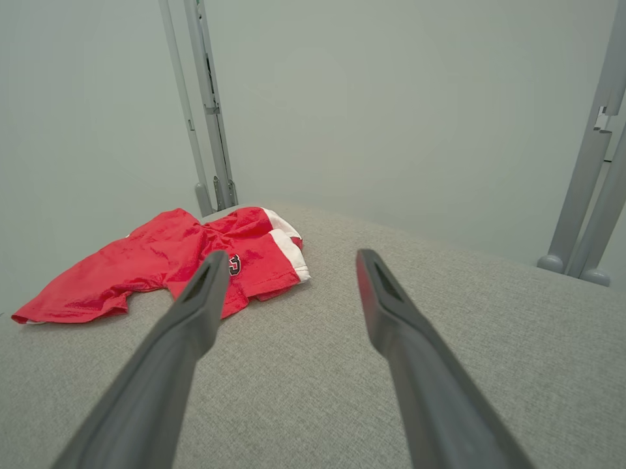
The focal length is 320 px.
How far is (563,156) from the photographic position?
57.1 cm

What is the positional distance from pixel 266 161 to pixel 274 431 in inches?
36.26

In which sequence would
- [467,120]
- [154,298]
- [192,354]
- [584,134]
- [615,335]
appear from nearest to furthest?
[192,354] → [615,335] → [154,298] → [584,134] → [467,120]

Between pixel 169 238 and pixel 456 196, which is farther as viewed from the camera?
pixel 456 196

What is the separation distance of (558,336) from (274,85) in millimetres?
860

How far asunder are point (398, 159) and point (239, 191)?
0.651m

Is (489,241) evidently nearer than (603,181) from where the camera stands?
No

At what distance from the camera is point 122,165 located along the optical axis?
92.2 centimetres

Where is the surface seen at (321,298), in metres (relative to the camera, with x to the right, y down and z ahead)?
(0.008, 0.065, 0.334)

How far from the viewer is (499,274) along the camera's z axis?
1.226 feet

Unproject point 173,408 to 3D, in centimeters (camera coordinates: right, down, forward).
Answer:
(-2.9, 3.6, 6.3)

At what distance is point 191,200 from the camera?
1122 mm

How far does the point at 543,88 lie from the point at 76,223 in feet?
3.751

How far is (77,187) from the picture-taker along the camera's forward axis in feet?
2.808

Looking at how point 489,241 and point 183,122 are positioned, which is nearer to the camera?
point 489,241

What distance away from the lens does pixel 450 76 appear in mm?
628

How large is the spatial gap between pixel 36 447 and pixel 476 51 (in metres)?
0.793

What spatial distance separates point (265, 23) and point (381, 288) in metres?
0.956

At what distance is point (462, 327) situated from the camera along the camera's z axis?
29.0 centimetres

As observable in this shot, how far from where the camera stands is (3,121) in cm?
69.7

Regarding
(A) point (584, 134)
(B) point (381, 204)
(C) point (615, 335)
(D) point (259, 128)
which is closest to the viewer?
(C) point (615, 335)

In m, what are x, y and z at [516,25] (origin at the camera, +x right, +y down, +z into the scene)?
(0.330, -0.340, 0.539)

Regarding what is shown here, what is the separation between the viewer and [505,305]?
0.318m
